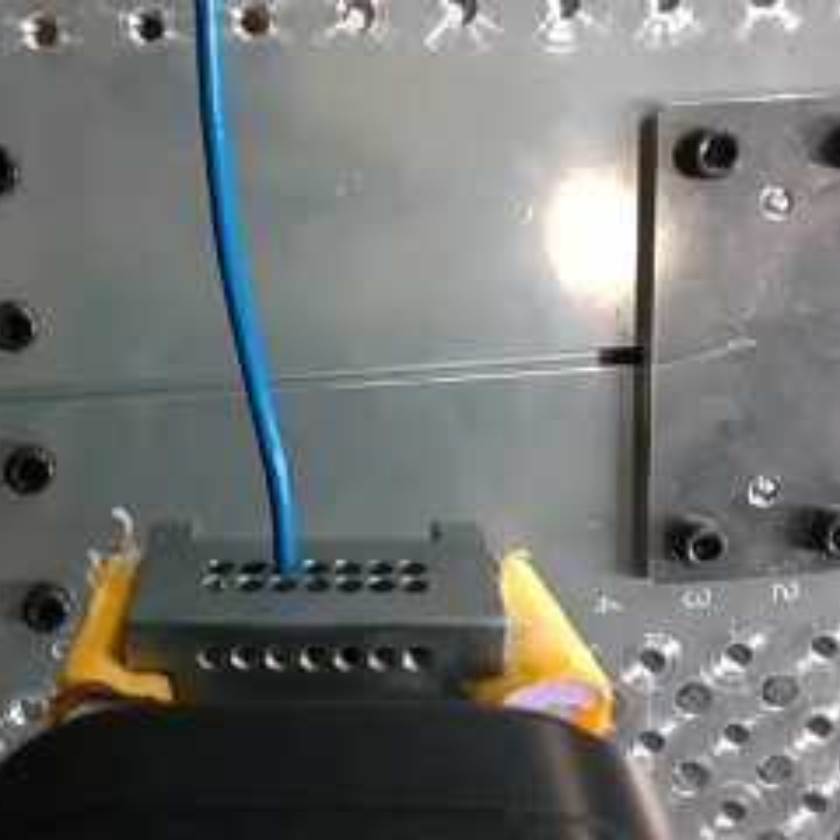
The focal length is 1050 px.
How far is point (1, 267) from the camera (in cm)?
21.1
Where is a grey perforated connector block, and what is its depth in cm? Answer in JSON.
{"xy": [327, 656], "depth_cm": 10.4}
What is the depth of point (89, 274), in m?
0.212
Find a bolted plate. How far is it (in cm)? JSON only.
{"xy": [764, 288], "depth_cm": 21.6}
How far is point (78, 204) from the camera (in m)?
0.209
